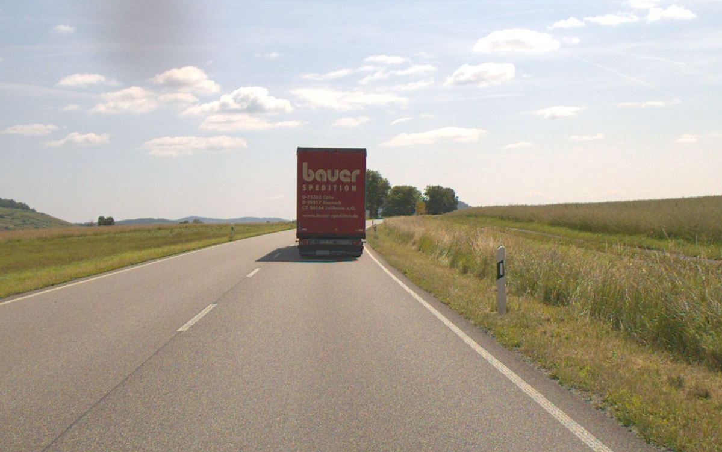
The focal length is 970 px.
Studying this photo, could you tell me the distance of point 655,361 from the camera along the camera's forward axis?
1041 centimetres

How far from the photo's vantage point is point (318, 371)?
9.74 metres

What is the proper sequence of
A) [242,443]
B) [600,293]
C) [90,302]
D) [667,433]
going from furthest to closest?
[90,302] → [600,293] → [667,433] → [242,443]

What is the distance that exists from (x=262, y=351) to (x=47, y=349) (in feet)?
8.25

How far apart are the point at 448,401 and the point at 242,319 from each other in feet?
22.5

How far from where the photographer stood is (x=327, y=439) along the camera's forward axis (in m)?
6.76

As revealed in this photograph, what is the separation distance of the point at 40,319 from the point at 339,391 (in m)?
7.51

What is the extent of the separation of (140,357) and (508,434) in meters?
4.98

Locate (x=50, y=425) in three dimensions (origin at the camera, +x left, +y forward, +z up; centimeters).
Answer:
(227, 705, -139)

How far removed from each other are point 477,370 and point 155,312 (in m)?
7.03

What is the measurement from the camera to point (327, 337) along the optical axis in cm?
1249

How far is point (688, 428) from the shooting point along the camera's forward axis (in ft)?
23.5

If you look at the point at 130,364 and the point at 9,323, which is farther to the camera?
the point at 9,323

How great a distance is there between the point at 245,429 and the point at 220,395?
124 centimetres

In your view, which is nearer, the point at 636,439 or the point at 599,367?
the point at 636,439

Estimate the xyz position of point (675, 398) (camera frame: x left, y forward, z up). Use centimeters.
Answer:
(-262, 824, -137)

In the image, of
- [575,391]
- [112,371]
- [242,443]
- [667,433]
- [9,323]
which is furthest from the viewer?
[9,323]

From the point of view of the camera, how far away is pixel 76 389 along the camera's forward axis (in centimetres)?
854

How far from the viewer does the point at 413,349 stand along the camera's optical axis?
1158cm

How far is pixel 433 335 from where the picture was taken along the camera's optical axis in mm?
12963

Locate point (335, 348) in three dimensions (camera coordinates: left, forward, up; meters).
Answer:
(0.30, 11.42, -1.37)

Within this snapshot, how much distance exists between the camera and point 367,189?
34.7 meters

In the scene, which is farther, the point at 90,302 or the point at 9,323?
the point at 90,302
